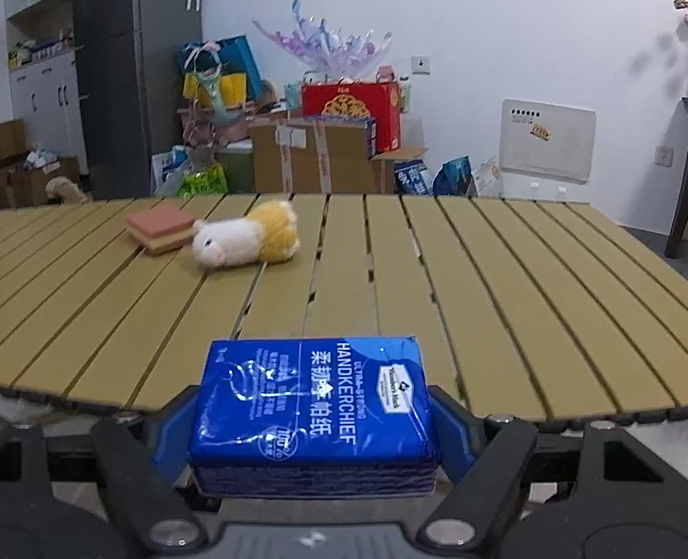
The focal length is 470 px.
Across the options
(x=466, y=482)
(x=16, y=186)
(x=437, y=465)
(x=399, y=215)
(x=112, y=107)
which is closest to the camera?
(x=466, y=482)

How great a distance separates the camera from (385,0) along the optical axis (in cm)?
193.2

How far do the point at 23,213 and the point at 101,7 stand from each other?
1.78m

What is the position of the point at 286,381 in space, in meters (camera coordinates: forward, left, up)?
(0.132, 0.016, -0.029)

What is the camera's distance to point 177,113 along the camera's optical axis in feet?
7.41

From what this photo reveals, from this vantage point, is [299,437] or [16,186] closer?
[299,437]

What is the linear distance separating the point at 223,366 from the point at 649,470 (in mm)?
116

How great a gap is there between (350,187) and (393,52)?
810 mm

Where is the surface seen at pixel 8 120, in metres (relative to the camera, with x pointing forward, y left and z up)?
(2.788, 2.564, 1.242)

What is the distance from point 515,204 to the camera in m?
0.74

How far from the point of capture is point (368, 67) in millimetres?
2068

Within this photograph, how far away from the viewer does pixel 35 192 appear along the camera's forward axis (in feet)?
8.05

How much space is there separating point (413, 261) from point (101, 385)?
1.161ft

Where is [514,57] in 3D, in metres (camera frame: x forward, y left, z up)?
(1.831, -0.770, 0.986)

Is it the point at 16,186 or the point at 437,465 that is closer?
the point at 437,465

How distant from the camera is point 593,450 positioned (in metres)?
0.07

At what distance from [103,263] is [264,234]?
0.22 m

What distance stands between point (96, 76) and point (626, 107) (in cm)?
260.4

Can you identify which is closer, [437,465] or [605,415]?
[437,465]

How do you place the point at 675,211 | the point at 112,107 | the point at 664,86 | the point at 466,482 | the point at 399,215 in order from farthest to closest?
the point at 112,107 → the point at 675,211 → the point at 664,86 → the point at 399,215 → the point at 466,482

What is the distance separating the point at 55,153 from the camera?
108.74 inches

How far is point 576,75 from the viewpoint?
1.75 m

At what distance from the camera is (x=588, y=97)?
1769 mm
